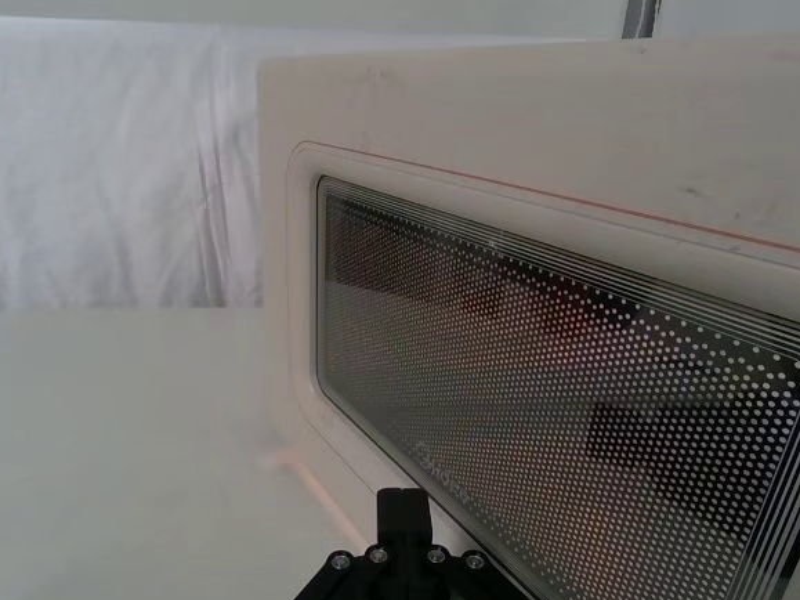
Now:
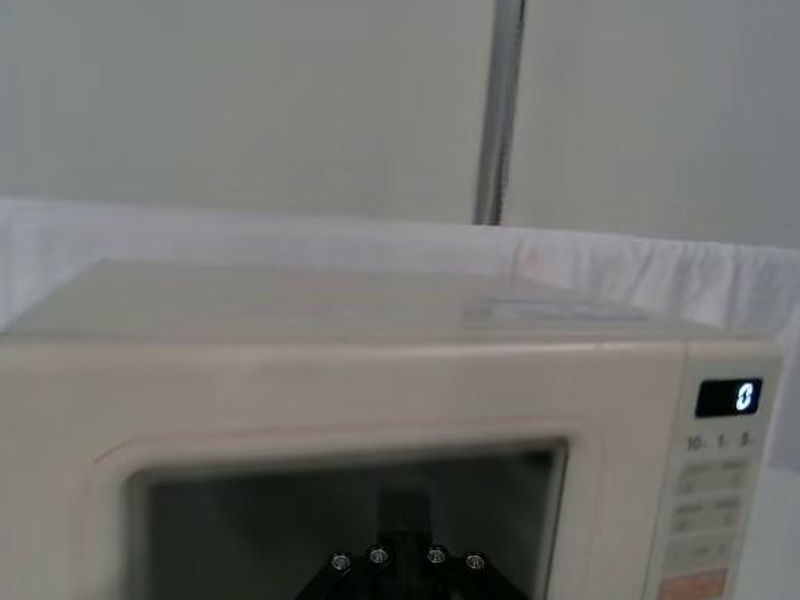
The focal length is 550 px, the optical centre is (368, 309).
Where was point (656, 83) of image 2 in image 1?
out of view
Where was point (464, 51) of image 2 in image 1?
out of view
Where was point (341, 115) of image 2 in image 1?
out of view
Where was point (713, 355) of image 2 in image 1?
out of view
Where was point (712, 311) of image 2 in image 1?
out of view
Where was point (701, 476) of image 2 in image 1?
out of view
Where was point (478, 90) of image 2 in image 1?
out of view
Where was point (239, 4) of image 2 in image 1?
out of view
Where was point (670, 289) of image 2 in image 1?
out of view
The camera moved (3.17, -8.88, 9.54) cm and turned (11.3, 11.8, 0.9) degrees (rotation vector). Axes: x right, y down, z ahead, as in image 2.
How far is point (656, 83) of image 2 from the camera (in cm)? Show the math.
Same point in image 1: out of view, so can't triangulate
Depth ≈ 89.6 cm
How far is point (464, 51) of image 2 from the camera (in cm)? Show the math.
Same point in image 1: out of view, so can't triangulate
Depth ≈ 81.7 cm
